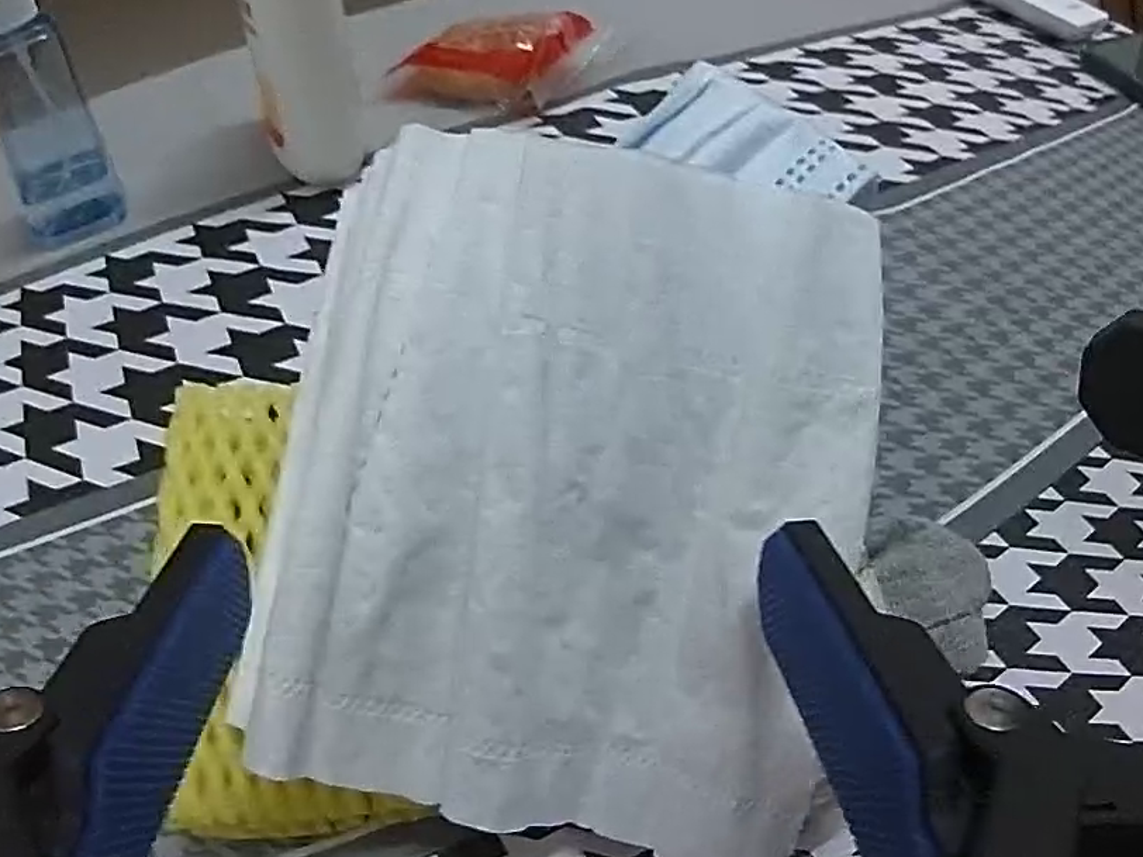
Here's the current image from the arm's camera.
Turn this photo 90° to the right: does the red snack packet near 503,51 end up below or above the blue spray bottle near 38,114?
Below
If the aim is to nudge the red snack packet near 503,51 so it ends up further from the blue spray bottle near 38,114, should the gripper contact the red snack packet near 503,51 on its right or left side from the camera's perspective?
Left
